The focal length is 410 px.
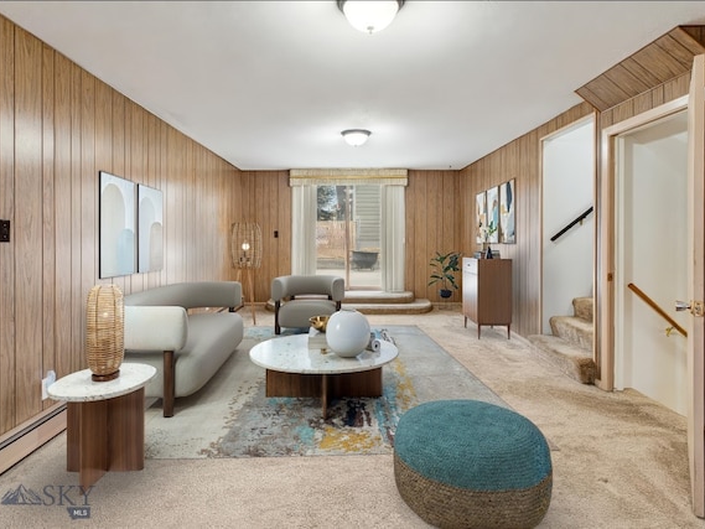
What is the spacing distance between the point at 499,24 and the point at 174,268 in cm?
391

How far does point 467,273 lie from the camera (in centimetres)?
570

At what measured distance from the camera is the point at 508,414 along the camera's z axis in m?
1.97

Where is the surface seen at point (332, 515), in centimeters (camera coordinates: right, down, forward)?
(-9, 109, 178)

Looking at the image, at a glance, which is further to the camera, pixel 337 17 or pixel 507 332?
pixel 507 332

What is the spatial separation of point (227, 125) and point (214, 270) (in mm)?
2331

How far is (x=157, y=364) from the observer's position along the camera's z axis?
2844 millimetres

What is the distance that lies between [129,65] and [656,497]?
158 inches

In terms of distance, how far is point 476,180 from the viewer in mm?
6722

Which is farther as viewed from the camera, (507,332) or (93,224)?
(507,332)

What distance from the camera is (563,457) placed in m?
2.31

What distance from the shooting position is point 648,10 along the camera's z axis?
2.26 metres

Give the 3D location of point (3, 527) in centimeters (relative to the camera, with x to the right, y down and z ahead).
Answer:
(-147, 111, 168)

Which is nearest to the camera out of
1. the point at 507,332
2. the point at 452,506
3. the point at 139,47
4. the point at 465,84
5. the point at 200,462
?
the point at 452,506

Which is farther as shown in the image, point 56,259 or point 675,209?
point 675,209

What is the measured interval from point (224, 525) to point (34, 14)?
2779 mm

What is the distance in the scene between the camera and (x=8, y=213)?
2214mm

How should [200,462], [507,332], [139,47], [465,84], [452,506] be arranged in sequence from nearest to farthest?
[452,506] → [200,462] → [139,47] → [465,84] → [507,332]

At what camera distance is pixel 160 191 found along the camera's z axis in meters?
4.22

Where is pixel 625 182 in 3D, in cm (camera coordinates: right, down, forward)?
(218, -66, 335)

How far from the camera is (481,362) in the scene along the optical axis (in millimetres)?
4141

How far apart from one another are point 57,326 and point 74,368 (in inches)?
14.7

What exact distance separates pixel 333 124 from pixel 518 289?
3018 mm
